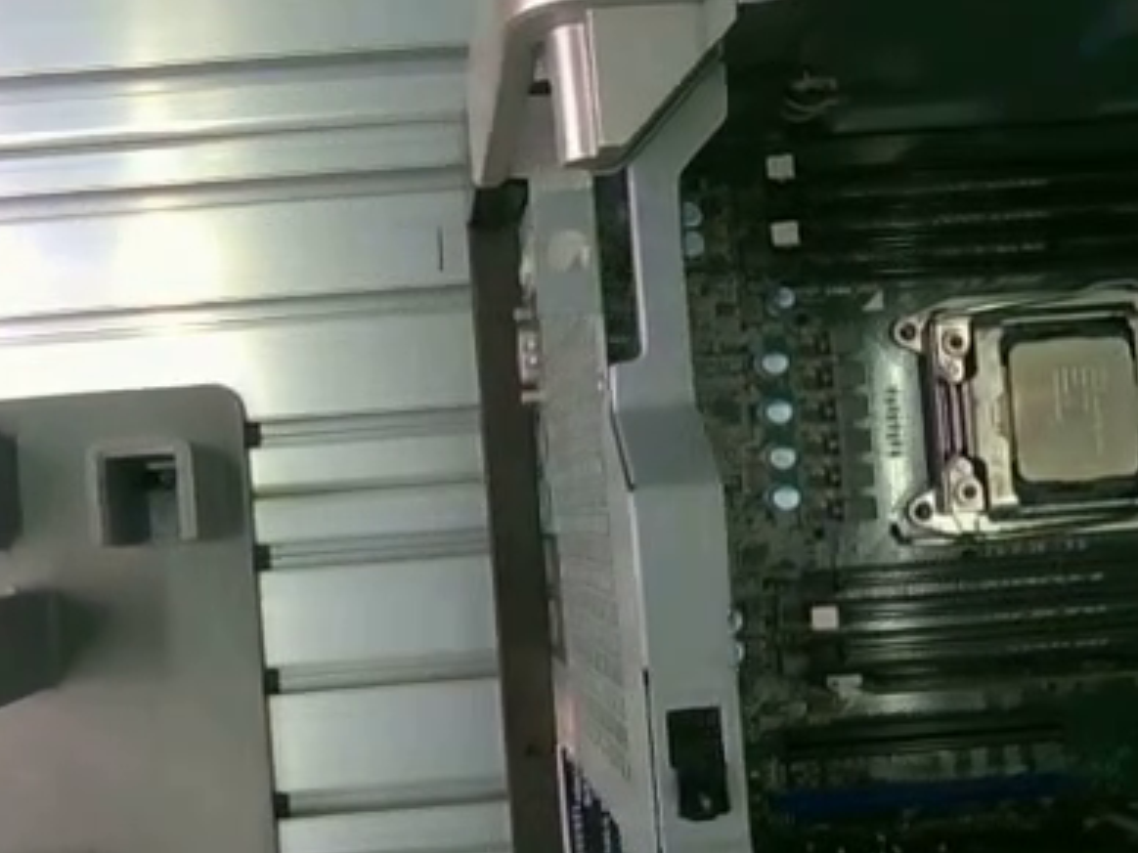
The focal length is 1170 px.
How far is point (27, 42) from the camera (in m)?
0.379
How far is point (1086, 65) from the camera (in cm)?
32.2
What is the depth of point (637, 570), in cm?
20.6
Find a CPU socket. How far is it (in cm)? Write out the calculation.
Location: (1063, 400)
Opposite edges: (1053, 294), (1068, 528)
Span in the image = sqrt((1068 - 1053)^2 + (528 - 294)^2) = 234 px
True span: about 7.3 cm
Depth = focal length * true span / span in the image = 1170 * 7.3 / 234 = 36.5 cm
